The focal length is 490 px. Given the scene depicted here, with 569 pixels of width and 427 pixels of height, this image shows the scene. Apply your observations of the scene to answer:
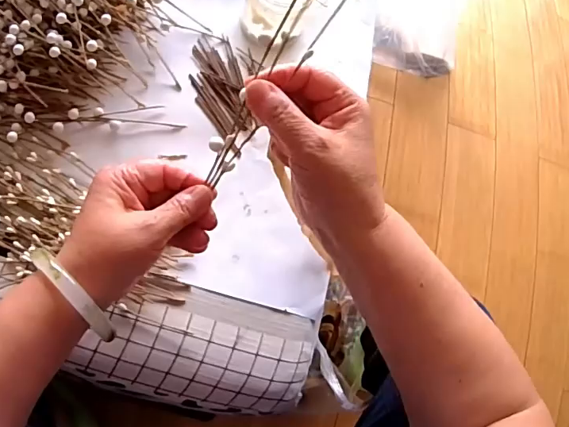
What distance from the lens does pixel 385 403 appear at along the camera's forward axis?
16.27 inches

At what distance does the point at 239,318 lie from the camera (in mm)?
403

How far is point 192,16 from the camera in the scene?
0.460 metres

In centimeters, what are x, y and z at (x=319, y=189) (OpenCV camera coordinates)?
(2.1, -1.4, 29.3)

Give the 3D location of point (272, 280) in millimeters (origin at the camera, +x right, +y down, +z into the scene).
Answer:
(-10, 58, 420)

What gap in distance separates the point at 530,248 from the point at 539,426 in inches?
29.22

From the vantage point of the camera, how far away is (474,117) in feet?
3.315

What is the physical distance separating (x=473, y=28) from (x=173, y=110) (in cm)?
94.5

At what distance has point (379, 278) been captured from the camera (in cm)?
30.5

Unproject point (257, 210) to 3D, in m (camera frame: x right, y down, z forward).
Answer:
(-0.024, -0.002, 0.430)

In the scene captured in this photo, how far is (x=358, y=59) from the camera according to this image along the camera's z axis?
0.511 meters

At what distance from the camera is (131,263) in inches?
11.33

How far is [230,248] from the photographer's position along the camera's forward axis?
0.414m

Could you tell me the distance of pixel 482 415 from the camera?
0.972ft
